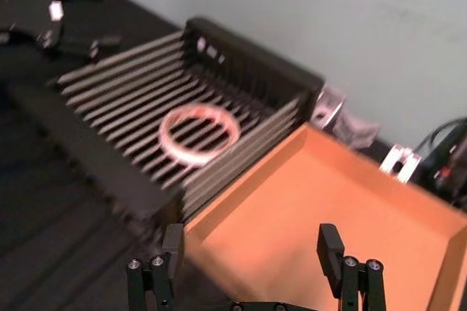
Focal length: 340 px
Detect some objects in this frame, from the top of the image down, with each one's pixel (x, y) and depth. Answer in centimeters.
pink ring: [217, 114], 42.1 cm
black dish rack: [106, 114], 42.2 cm
white plastic bracket: [401, 163], 40.8 cm

